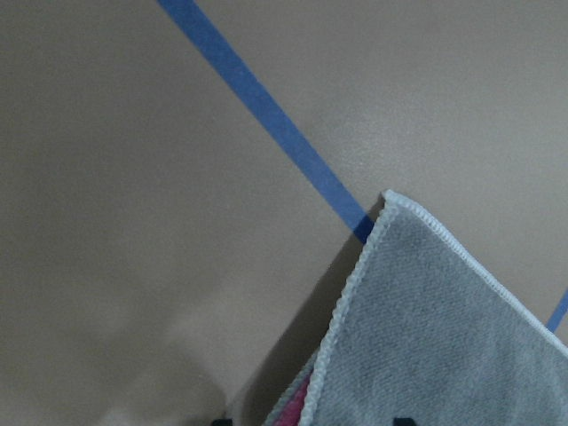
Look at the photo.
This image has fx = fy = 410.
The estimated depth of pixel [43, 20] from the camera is twelve centimetres.
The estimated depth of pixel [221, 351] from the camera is sixteen centimetres.
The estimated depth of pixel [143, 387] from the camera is fourteen centimetres.
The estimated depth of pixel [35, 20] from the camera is twelve centimetres.
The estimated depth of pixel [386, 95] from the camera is eighteen centimetres.
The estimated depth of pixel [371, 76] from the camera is seventeen centimetres.
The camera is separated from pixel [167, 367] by fifteen centimetres.
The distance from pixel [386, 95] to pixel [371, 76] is one centimetre.
